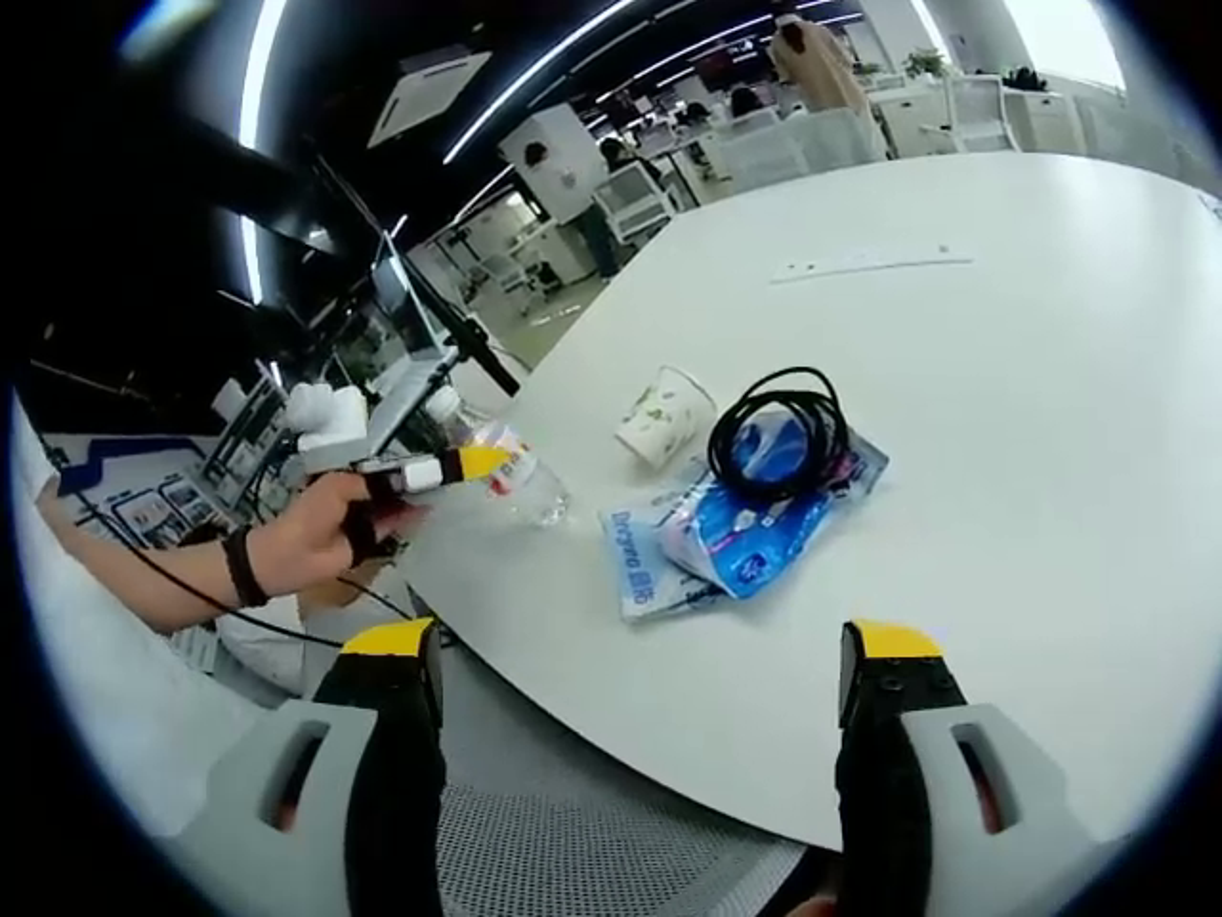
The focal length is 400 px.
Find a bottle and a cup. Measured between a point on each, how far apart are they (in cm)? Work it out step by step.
Bottle: pixel (531, 488), depth ≈ 38.2 cm
Cup: pixel (676, 409), depth ≈ 35.1 cm
Gap across the image ≈ 15.4 cm
Depth gap = 38.2 - 35.1 = 3.1 cm
Distance = sqrt(gap across the image^2 + depth gap^2) = sqrt(15.4^2 + 3.1^2) = 15.7 cm
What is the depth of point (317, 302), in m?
3.741
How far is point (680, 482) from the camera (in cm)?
34.1
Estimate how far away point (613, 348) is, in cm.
63.3
